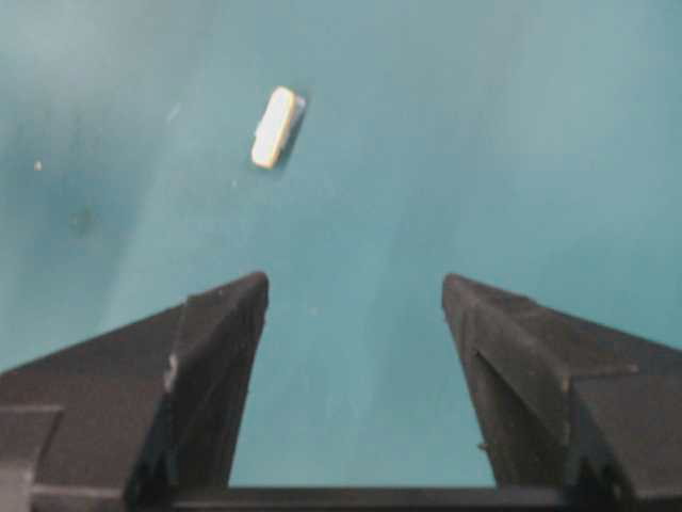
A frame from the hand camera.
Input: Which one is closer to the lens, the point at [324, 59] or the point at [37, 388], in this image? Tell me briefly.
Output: The point at [37, 388] is closer.
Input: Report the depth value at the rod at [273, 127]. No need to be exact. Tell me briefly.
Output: Depth: 21 centimetres.
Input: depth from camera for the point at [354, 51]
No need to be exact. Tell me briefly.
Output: About 21 centimetres from the camera.
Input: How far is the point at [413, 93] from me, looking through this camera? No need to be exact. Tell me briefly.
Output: Its depth is about 21 centimetres.
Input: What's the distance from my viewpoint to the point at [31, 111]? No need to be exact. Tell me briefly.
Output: 21 centimetres from the camera.
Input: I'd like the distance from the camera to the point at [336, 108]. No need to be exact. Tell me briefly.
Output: Somewhere near 21 centimetres.
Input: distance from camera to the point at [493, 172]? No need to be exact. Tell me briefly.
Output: The point at [493, 172] sits about 22 centimetres away.
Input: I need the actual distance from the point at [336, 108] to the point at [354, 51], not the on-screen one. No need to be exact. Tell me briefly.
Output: That's roughly 2 centimetres.
